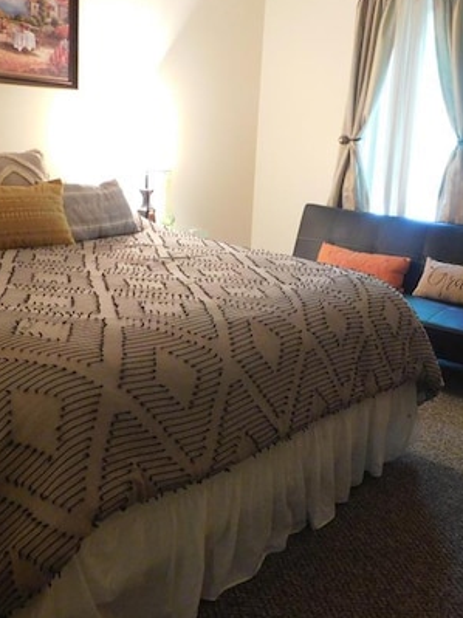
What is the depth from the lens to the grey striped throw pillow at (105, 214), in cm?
291.0
